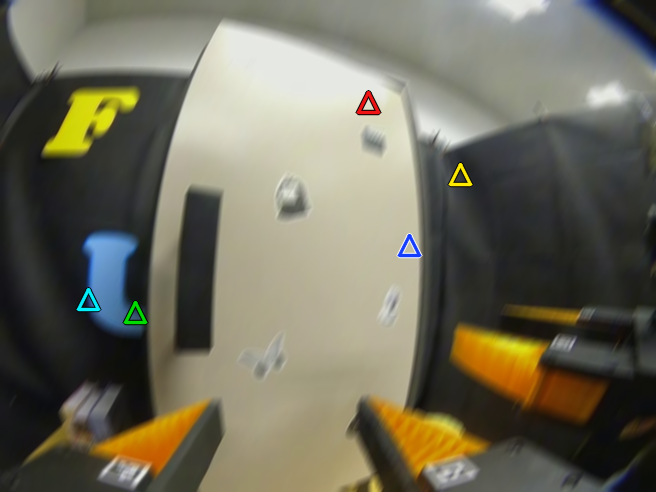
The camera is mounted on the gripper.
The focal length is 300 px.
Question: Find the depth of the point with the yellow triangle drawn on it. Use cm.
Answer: 129.2

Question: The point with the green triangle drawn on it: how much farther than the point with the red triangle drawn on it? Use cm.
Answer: 20.1

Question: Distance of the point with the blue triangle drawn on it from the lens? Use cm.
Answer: 39.9

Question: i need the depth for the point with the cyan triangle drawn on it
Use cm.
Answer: 57.1

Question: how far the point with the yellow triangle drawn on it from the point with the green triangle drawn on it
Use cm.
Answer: 147.0

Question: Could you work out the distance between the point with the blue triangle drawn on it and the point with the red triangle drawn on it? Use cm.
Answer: 27.2

